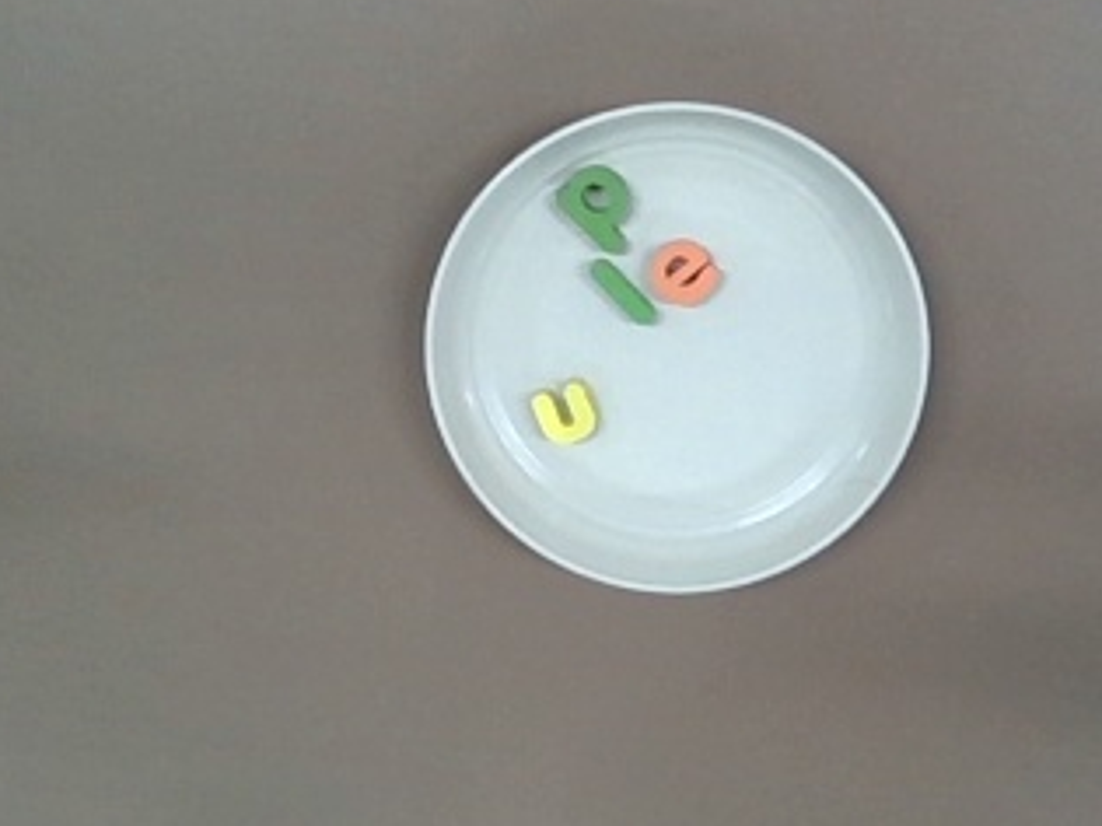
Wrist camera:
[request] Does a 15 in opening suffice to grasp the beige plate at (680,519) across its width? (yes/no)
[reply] yes
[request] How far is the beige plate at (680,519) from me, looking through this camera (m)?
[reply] approx. 0.568 m
